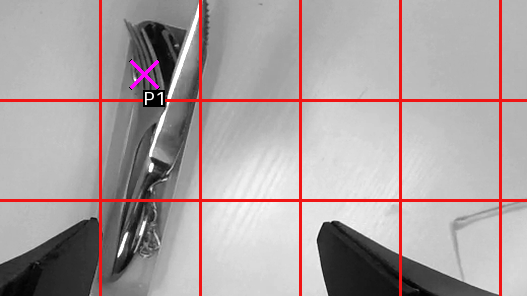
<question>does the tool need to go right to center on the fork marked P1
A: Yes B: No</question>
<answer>B</answer>
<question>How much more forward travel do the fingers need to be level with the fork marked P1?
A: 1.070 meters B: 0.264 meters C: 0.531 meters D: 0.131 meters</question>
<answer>D</answer>
